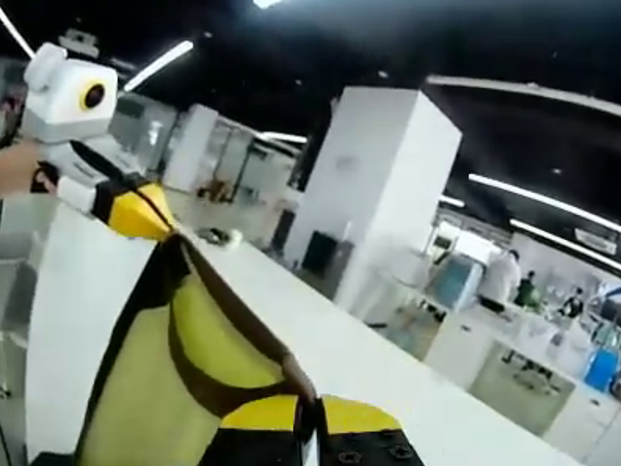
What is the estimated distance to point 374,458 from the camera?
0.224ft

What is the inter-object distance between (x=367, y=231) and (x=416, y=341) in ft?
5.237

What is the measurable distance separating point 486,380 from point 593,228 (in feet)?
11.122

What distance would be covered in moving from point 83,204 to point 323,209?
321.9cm

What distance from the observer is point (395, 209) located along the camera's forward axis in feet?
10.247

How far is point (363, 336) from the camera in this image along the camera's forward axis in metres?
1.184

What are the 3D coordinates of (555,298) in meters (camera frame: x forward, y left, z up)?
(4.694, -4.375, -1.097)

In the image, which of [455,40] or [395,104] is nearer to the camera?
[455,40]

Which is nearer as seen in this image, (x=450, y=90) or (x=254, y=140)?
(x=450, y=90)

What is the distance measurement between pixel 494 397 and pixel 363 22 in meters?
3.829

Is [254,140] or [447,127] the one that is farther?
[254,140]

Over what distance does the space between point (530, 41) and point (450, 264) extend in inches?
73.17

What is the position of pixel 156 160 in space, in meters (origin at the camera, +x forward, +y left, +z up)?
(6.225, 3.148, 1.513)

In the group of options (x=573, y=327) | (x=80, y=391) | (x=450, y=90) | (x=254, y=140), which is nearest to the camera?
(x=80, y=391)

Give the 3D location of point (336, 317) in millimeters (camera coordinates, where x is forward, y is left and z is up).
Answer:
(1283, -102, -333)

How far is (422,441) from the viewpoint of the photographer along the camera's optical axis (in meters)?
0.629

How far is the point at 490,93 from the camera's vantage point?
8.571 feet

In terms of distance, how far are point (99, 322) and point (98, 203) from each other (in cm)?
58.8

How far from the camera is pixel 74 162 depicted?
215 mm

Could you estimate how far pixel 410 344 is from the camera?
3.457 metres

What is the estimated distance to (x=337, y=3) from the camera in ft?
7.696

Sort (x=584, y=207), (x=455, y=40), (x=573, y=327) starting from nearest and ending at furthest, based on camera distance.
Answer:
(x=573, y=327) → (x=455, y=40) → (x=584, y=207)

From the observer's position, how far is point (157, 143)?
619.1 centimetres
